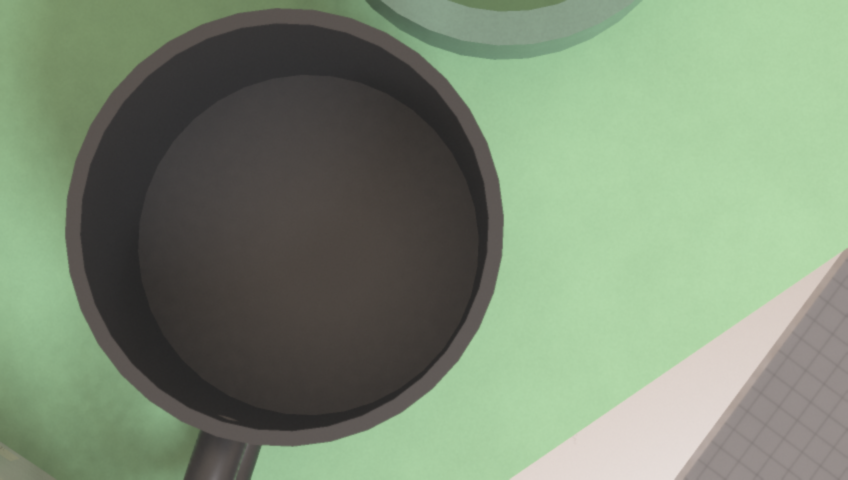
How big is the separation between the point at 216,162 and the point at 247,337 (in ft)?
0.137

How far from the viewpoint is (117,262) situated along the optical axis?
438mm

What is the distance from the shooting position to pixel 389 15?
0.468m

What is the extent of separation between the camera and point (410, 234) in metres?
0.473

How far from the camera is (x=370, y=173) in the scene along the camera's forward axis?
0.473m

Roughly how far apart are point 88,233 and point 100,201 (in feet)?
0.044

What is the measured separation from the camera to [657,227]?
477 mm

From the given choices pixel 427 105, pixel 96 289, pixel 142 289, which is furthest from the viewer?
pixel 142 289

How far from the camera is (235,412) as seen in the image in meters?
0.429

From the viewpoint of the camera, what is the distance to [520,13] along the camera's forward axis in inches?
17.91

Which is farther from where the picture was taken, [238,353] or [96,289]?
[238,353]

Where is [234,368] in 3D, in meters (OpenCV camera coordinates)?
(-0.044, 0.030, 0.471)

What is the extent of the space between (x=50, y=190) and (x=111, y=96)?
0.088 metres

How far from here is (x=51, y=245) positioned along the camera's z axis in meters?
0.477

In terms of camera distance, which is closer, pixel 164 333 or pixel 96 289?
pixel 96 289

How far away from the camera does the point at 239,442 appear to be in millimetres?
404

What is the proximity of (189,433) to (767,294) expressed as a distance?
0.460 ft

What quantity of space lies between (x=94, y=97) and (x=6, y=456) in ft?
0.285

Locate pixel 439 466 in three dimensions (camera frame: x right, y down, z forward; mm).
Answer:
(4, 53, 474)

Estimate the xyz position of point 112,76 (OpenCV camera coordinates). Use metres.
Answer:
(-0.074, -0.039, 0.478)

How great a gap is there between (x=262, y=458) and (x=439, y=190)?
7.6 centimetres

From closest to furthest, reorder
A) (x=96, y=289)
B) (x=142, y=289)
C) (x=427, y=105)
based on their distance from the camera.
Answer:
1. (x=96, y=289)
2. (x=427, y=105)
3. (x=142, y=289)
